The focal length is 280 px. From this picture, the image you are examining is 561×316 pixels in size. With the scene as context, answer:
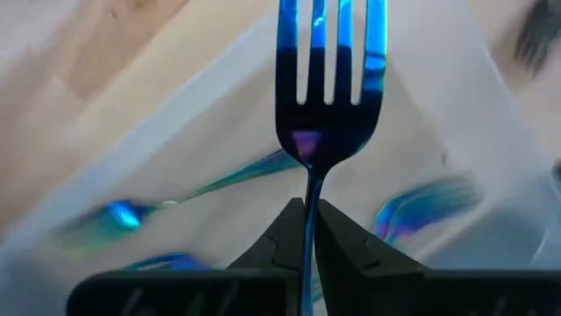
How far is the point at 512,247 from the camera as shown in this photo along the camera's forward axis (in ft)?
0.686

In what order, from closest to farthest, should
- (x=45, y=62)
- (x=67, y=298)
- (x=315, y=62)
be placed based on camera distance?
(x=315, y=62)
(x=45, y=62)
(x=67, y=298)

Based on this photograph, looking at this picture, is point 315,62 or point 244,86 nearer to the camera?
point 315,62

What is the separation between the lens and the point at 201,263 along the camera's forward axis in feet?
0.669

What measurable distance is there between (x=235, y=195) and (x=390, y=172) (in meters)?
0.105

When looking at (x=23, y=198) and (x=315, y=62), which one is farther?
(x=23, y=198)

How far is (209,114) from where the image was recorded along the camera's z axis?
17.7cm

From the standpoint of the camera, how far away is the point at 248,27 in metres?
0.165

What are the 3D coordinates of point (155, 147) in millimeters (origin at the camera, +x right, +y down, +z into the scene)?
(-81, -9, 181)

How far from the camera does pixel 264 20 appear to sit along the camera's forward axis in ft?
0.539

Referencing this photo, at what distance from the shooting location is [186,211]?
193 mm

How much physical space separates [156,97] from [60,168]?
81mm

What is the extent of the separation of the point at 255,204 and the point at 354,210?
0.069 metres

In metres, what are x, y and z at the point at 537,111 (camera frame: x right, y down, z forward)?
(0.167, -0.032, 0.184)

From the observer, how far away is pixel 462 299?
0.117 ft

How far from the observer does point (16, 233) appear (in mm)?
192

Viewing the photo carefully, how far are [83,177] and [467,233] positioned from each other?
0.883 ft
